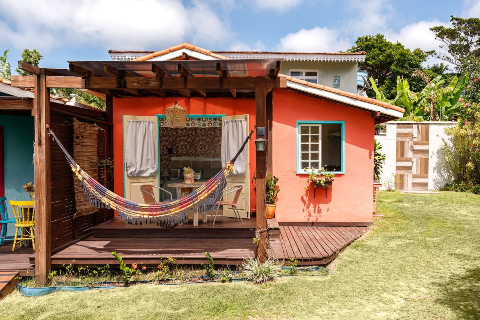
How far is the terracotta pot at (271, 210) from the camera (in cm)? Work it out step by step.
Edge pixels: (270, 203), (271, 218)
Actual size ≈ 29.6 cm
Size in pixels = √((271 − 270)² + (218 − 203)²) = 15 px
Focal length ≈ 310 px
Depth = focal length × actual size / size in pixels = 310 × 29.6 / 15 = 611.7 cm
